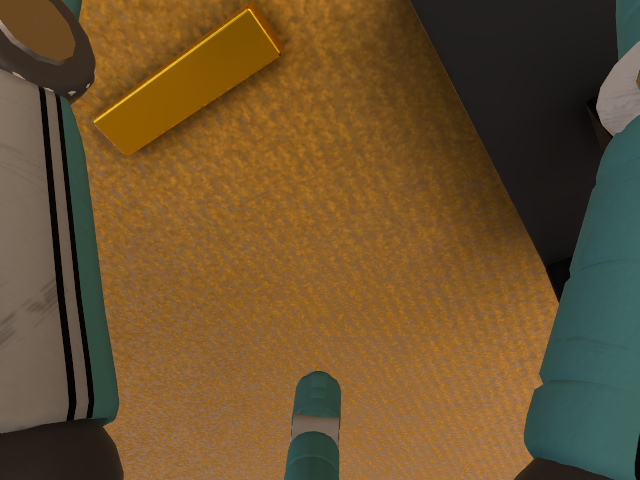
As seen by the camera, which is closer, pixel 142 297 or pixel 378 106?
pixel 378 106

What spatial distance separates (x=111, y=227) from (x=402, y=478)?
0.363 m

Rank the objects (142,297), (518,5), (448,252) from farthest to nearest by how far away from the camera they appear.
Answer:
1. (142,297)
2. (448,252)
3. (518,5)

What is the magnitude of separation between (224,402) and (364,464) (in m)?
0.152

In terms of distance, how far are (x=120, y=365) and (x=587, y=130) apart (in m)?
0.356

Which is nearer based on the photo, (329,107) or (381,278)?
(329,107)

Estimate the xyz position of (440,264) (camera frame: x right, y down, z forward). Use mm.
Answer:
(73, 15, 302)

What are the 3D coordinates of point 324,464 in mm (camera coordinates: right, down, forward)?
(1, 71, 159)

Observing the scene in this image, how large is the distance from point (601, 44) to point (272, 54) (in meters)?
0.127

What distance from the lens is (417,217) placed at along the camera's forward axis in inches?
11.06

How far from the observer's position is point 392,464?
468 millimetres

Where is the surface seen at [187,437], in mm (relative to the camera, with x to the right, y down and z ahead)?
(-122, 181, 461)

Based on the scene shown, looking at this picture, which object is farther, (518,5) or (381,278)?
(381,278)

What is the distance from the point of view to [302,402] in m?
0.187

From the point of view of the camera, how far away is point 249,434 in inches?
17.71

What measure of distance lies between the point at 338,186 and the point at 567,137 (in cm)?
11.4

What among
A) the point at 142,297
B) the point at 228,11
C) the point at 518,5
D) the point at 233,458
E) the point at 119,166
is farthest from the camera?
the point at 233,458

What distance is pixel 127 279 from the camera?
1.082ft

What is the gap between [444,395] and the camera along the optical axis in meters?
0.390

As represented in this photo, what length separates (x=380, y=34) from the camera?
8.59 inches

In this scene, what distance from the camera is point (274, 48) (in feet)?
0.707

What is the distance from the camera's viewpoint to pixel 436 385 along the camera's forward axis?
15.06 inches

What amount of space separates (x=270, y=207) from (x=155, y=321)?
137 millimetres
